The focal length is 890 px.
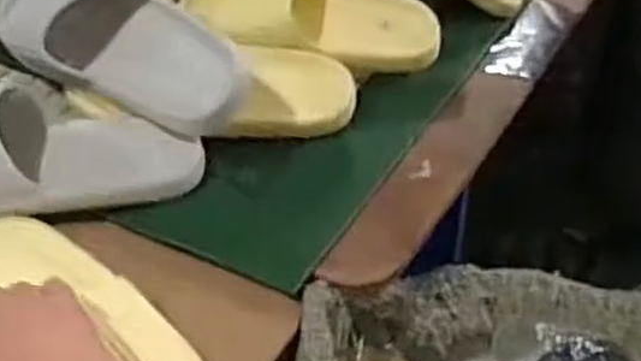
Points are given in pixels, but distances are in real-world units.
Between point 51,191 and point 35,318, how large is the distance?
218 mm

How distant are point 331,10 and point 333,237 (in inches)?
11.24

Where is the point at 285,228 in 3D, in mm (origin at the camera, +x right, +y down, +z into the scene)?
(-28, 39, 735)

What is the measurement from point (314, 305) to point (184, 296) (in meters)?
0.10

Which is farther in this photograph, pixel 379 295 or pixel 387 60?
pixel 387 60

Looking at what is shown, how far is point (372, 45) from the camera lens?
0.88 metres

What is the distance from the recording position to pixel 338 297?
683 millimetres

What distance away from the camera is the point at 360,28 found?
89.2 centimetres

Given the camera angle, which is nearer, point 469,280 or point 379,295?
point 379,295

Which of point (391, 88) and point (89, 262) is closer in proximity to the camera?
point (89, 262)

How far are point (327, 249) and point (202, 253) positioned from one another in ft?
0.32

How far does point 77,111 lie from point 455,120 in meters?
0.35

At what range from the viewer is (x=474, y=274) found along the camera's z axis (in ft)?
2.58

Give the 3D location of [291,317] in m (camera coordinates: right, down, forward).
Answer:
(-0.022, 0.103, 0.675)

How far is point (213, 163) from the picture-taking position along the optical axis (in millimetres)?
778

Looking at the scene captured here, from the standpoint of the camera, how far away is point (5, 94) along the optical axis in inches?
29.08

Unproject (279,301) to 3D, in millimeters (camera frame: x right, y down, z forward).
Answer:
(-31, 93, 683)

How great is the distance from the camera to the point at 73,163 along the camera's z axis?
75.6 cm

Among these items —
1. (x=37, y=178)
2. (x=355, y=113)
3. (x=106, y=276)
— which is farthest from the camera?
(x=355, y=113)

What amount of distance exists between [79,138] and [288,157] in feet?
0.59

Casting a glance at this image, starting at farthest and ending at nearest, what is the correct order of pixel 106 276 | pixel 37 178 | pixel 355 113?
1. pixel 355 113
2. pixel 37 178
3. pixel 106 276

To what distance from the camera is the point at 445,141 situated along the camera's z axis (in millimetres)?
833

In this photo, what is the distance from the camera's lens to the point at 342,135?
81.8cm
